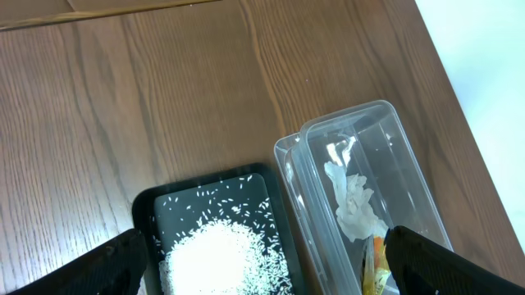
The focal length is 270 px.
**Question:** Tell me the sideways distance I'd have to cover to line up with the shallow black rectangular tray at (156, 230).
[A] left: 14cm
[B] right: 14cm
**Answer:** A

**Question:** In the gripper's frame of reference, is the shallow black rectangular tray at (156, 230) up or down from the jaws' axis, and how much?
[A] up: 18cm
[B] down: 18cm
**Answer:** B

